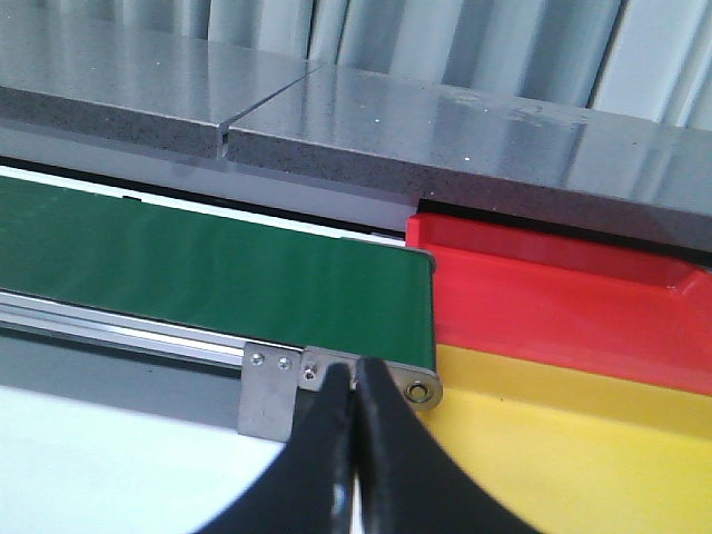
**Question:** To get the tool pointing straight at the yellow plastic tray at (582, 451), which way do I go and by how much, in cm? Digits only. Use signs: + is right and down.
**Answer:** 14.7, 17.8

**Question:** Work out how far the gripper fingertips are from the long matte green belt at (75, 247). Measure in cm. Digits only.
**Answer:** 31.8

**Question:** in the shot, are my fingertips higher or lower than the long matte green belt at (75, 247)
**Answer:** lower

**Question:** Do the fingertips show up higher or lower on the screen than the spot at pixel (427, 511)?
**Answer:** higher

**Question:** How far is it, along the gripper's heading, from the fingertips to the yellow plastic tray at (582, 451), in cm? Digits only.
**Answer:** 19.9

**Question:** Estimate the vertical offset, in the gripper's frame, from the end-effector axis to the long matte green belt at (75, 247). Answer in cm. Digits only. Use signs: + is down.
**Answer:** 5.5

